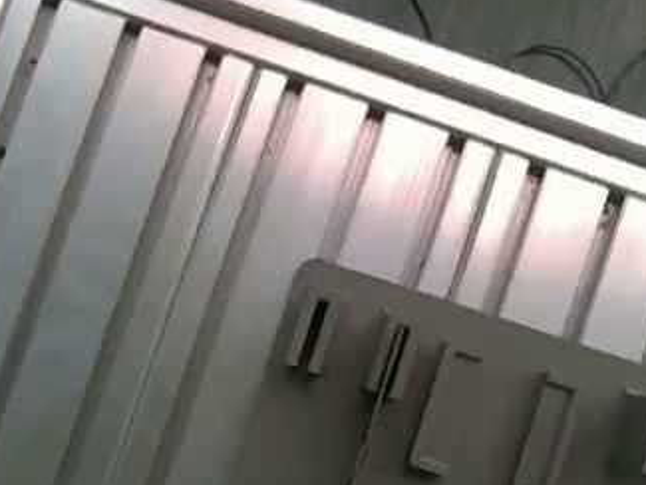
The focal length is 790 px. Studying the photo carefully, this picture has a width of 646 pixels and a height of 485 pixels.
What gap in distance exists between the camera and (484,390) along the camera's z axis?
344 millimetres

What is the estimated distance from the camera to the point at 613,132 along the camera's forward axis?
37.1cm

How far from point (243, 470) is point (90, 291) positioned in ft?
0.35

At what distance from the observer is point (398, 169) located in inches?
14.61

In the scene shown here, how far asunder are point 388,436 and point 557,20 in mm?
1055

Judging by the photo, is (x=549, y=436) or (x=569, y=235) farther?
(x=569, y=235)

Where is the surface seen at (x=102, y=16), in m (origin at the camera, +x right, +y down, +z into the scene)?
(-0.101, -0.103, 0.381)

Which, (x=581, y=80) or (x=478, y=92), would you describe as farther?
(x=581, y=80)

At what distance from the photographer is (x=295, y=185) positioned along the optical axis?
0.37m

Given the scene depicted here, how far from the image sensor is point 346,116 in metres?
0.38

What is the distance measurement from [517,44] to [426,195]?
951mm

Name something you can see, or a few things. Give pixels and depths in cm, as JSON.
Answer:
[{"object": "ram", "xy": [348, 474], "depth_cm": 34.1}]

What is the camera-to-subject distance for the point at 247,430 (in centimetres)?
34.5

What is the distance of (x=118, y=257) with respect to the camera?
364 mm

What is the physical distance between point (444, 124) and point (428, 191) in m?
0.03

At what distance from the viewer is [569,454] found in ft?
1.12

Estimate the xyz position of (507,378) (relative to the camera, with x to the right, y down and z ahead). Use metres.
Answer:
(0.083, 0.061, 0.346)
